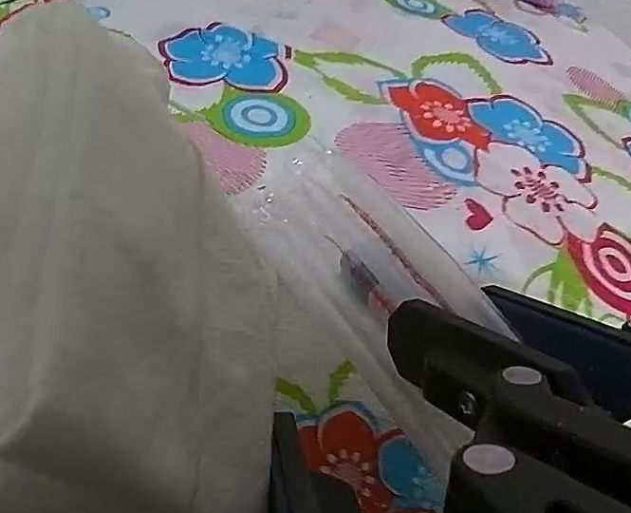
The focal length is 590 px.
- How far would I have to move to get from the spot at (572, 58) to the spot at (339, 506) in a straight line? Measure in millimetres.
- approximately 429 mm
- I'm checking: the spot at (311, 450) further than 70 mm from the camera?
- yes
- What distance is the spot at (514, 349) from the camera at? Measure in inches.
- approximately 4.0 in
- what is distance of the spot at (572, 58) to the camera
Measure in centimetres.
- approximately 41.0 cm
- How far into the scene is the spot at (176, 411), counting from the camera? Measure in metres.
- approximately 0.067 m
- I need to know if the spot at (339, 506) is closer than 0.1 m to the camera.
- yes
